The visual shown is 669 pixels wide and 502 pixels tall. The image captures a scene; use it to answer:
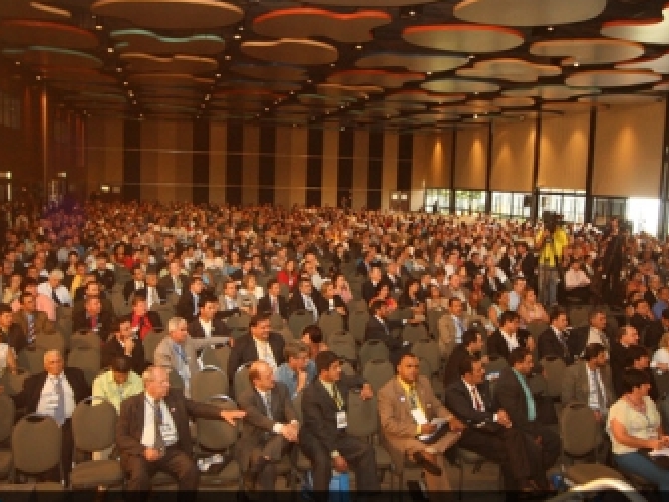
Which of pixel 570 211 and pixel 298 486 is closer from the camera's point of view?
pixel 298 486

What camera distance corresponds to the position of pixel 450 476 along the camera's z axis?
6.62 m

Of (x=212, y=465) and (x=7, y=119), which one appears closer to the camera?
(x=212, y=465)

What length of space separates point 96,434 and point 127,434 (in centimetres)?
36

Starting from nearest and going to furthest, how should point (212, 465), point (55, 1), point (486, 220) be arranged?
point (212, 465)
point (55, 1)
point (486, 220)

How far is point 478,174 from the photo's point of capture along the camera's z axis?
1534 inches

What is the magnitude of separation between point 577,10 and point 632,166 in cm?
1529

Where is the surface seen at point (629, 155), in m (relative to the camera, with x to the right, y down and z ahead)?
(10.53, -3.42, 25.42)

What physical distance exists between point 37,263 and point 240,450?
300 inches

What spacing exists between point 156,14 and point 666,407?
10565 millimetres

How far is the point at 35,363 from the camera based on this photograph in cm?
738

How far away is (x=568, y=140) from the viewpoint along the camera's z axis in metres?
29.7

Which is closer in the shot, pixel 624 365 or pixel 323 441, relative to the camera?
pixel 323 441

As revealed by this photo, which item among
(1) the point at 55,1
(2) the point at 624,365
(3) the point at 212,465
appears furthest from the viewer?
(1) the point at 55,1

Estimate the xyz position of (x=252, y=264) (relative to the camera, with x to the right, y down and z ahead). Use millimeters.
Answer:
(-1531, 252, 13327)

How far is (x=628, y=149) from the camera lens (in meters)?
25.5

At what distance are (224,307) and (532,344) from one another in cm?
433

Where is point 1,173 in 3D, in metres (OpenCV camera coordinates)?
(-10.13, -2.37, 21.84)

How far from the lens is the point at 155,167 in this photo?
4316cm

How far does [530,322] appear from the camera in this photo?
383 inches

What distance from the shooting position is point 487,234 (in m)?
22.0

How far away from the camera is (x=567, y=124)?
29865 millimetres

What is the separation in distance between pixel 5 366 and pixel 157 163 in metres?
37.4
